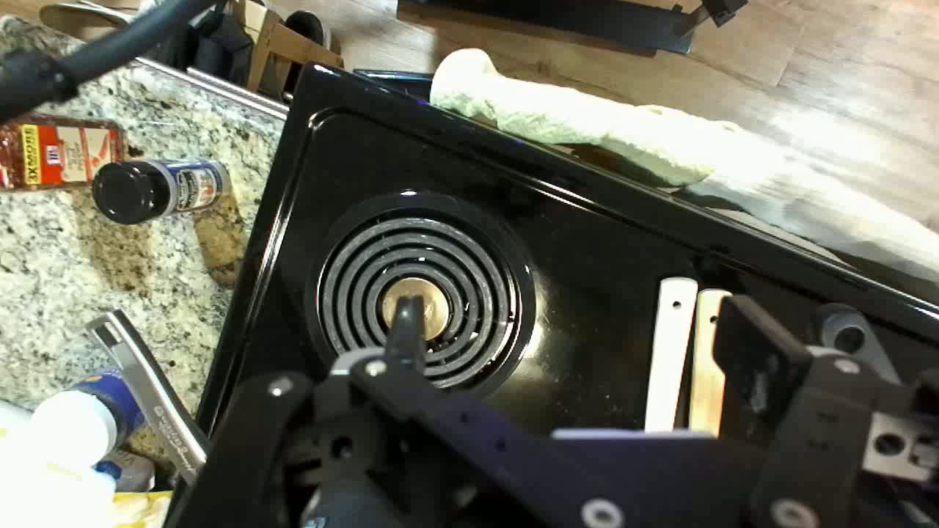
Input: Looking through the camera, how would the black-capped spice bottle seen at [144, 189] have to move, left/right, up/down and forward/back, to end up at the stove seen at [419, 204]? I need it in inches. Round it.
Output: right: 7, down: 0, forward: 2
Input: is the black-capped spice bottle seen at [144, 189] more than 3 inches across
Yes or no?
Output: No
